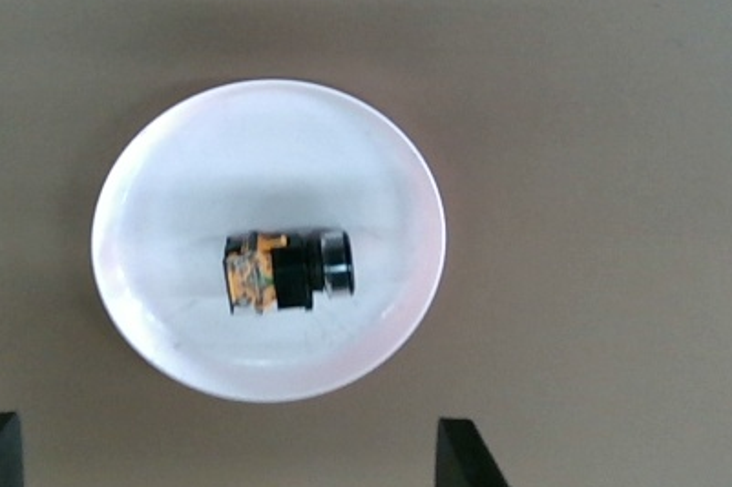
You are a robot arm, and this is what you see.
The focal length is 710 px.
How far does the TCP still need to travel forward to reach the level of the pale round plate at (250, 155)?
0.214 meters
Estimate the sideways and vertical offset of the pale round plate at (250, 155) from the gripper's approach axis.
left by 0.003 meters; up by 0.047 meters
